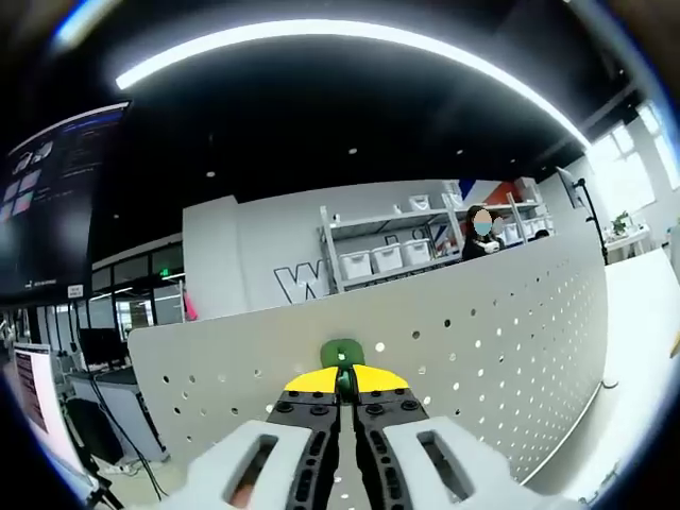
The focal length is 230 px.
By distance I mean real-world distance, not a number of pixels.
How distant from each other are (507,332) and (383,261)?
2.10 m

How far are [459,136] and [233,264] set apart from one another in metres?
3.30

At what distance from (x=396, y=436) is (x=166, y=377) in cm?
15.6

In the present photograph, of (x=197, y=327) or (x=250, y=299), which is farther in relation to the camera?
(x=250, y=299)

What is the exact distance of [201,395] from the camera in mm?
109

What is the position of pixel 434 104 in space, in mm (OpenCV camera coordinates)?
(1005, -1705, 1864)

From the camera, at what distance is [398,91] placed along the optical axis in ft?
5.51

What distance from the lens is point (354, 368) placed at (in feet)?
0.35

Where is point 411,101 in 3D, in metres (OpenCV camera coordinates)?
(0.720, -1.645, 1.810)

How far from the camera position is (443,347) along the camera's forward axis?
0.447 feet

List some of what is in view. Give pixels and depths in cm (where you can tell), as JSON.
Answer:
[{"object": "green hook", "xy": [342, 356], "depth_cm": 12.1}, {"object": "white perforated mounting plate", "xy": [499, 340], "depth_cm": 14.3}, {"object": "person", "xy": [480, 236]}]

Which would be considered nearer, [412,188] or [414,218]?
[414,218]

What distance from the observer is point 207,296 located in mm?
2187

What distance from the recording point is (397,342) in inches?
5.25

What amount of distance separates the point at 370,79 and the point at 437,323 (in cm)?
215.4

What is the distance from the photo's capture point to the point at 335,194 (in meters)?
2.96

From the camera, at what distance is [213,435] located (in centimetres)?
10.4
